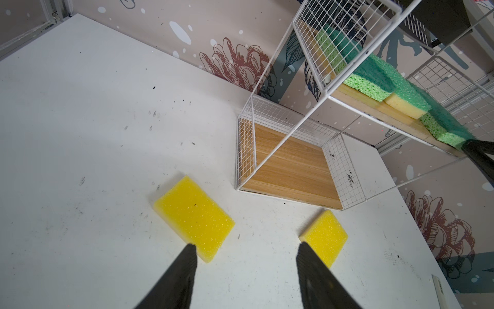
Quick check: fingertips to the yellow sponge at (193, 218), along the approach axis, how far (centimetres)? 13.7 cm more.
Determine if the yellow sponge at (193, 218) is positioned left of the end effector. Yes.
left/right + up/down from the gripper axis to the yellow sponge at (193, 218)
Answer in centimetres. It's 7.8 cm left and 12.1 cm down in the gripper's frame.
